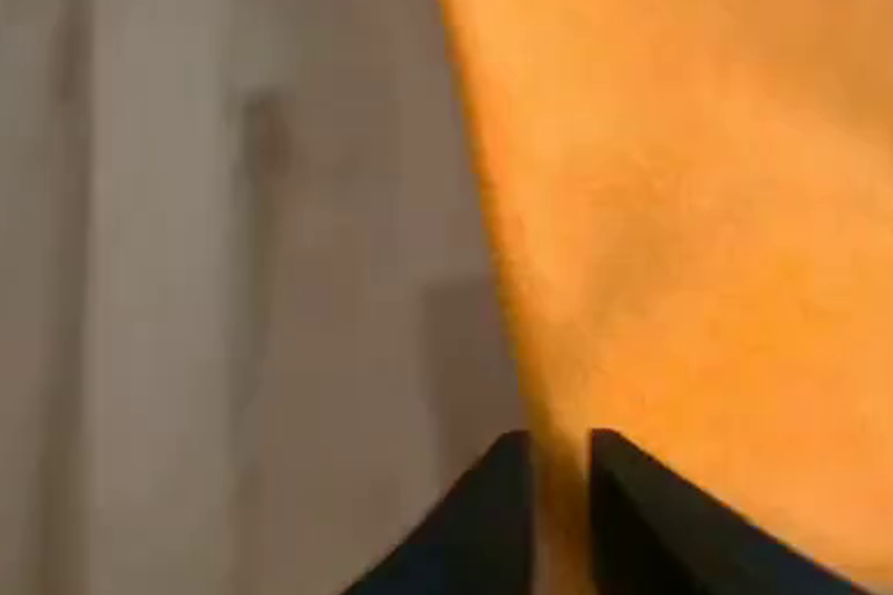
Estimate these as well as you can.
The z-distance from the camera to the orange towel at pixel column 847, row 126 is 6.9 inches.
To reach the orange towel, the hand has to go right.
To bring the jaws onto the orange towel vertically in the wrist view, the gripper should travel 1.6 inches up.
